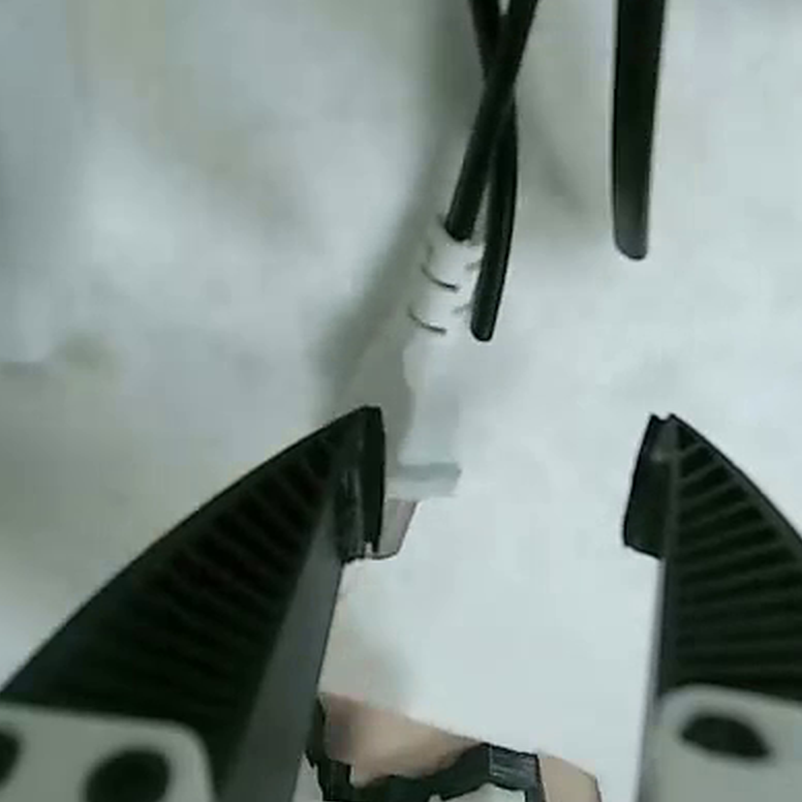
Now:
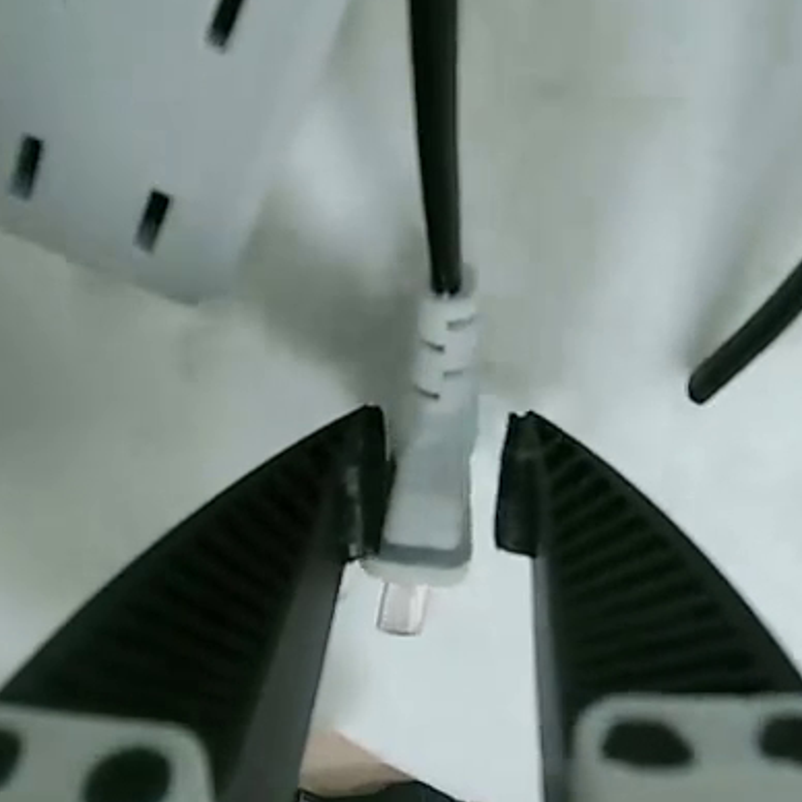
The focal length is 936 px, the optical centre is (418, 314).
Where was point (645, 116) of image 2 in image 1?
[356, 95]
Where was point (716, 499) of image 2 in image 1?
[589, 399]
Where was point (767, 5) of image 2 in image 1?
out of view
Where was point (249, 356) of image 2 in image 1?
[159, 382]
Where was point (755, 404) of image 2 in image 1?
[575, 305]
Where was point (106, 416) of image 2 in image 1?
[78, 462]
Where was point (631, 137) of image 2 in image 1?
[355, 115]
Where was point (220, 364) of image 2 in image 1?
[141, 395]
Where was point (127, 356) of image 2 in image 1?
[71, 408]
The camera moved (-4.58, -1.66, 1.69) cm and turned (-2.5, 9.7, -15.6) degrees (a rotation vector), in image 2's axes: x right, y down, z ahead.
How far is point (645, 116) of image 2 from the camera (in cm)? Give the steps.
Match in image 1: (356, 95)
Lens distortion: small
With the camera's turn undone = (356, 95) rotated by (2.5, -9.7, 15.6) degrees = (264, 16)
Shift in x = 264 - 645 = -381 px
Pixels from centre = 264 - 418 = -154 px
Depth = (focal length * move right - pixels from centre * move ahead) / shift = (936 * (-4.58) - (-154) * 1.69) / (-381) = (-4286.88 - (-260.26)) / (-381) = -4026.62 / (-381) = 10.6 cm
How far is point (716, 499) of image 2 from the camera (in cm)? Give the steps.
Match in image 1: (589, 399)
Lens distortion: small
With the camera's turn undone = (589, 399) rotated by (2.5, -9.7, 15.6) degrees = (407, 378)
Shift in x = 407 - 716 = -309 px
Pixels from centre = 407 - 418 = -11 px
Depth = (focal length * move right - pixels from centre * move ahead) / shift = (936 * (-4.58) - (-11) * 1.69) / (-309) = (-4286.88 - (-18.59)) / (-309) = -4268.29 / (-309) = 13.8 cm
